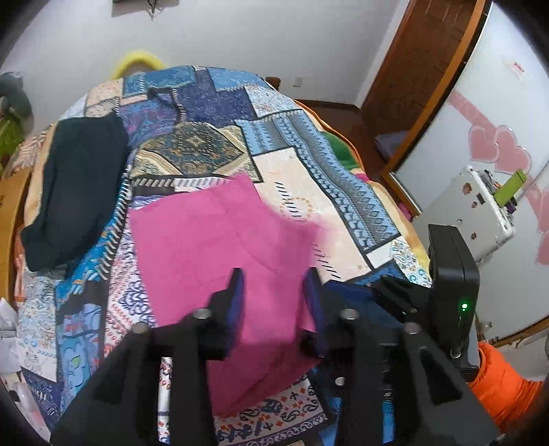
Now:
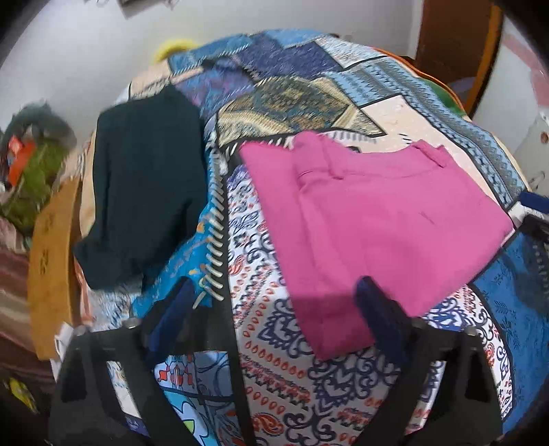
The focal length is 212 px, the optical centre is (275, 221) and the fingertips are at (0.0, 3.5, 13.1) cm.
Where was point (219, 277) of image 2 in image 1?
[107, 266]
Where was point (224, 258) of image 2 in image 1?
[113, 256]
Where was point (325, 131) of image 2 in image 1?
[205, 176]
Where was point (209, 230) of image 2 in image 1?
[109, 237]
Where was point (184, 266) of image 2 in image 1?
[89, 257]
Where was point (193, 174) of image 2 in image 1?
[108, 194]
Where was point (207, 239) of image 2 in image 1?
[106, 242]
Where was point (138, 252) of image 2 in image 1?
[65, 247]
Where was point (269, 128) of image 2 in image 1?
[165, 169]
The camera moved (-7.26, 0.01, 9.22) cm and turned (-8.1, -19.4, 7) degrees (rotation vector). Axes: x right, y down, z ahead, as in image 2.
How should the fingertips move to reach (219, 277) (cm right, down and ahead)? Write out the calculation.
Match in image 1: (107, 266)
Lens distortion: too large to triangulate
Depth by eye ≈ 14.5 cm
Right of the camera ≈ -4.1 cm
Down from the camera ≈ 4.1 cm
Offset = (right, down, depth) − fingertips = (-4.1, 4.1, 14.5) − (0.0, 3.5, 13.1) = (-4.1, 0.6, 1.4) cm
Would the fingertips close on that exact spot? maybe
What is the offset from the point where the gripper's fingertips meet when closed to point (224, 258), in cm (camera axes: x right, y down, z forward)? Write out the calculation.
Match in image 1: (113, 256)
Lens distortion: too large to triangulate
Depth by eye ≈ 15.9 cm
Right of the camera ≈ -4.0 cm
Down from the camera ≈ 2.9 cm
Offset = (right, down, depth) − fingertips = (-4.0, 2.9, 15.9) − (0.0, 3.5, 13.1) = (-4.0, -0.6, 2.8) cm
Would the fingertips close on that exact spot? no
